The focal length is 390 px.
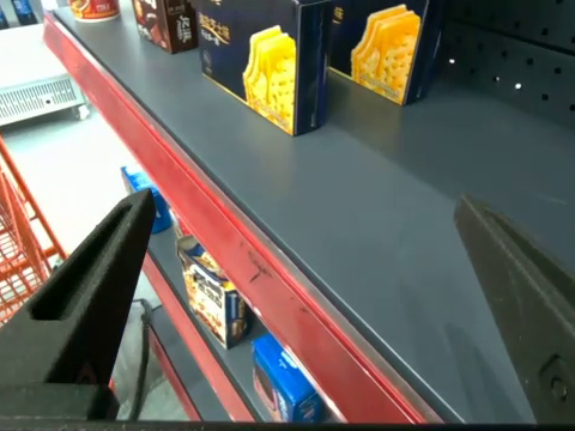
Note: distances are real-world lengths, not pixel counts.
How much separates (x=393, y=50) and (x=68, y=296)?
1.217ft

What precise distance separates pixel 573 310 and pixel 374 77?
1.205 feet

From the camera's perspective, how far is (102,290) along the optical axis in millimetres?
83

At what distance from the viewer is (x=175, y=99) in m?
0.396

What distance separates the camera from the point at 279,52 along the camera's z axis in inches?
12.14

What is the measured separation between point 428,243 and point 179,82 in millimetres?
313

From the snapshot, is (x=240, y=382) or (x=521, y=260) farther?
(x=240, y=382)

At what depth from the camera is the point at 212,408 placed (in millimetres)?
919

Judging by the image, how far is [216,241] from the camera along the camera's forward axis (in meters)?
0.290

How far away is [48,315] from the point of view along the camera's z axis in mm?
77

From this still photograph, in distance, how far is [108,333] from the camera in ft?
0.284

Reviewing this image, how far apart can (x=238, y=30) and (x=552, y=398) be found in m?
0.344

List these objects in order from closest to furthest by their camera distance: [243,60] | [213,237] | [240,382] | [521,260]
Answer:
1. [521,260]
2. [213,237]
3. [243,60]
4. [240,382]

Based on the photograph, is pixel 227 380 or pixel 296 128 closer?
pixel 296 128

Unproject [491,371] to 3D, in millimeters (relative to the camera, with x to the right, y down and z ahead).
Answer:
(104, 80, 200)

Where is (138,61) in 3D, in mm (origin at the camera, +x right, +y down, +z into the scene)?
(-179, -185, 462)

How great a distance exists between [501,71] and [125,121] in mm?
392

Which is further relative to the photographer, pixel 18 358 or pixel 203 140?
pixel 203 140

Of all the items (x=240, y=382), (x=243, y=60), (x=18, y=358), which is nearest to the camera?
(x=18, y=358)

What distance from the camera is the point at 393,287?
0.239 metres

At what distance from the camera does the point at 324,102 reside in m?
0.342

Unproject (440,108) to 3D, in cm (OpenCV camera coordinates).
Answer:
(15.4, -10.9, 39.7)

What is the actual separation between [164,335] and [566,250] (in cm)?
99.3
